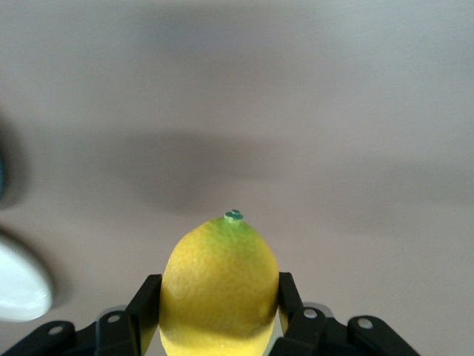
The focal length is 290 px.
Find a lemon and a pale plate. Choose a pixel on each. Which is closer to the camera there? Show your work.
Lemon: at (220, 286), depth ≈ 12.4 cm
Pale plate: at (21, 286), depth ≈ 41.5 cm
Comparison: 12.4 < 41.5
Answer: lemon
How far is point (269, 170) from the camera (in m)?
0.274
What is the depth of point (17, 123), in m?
0.295
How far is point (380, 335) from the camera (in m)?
0.097
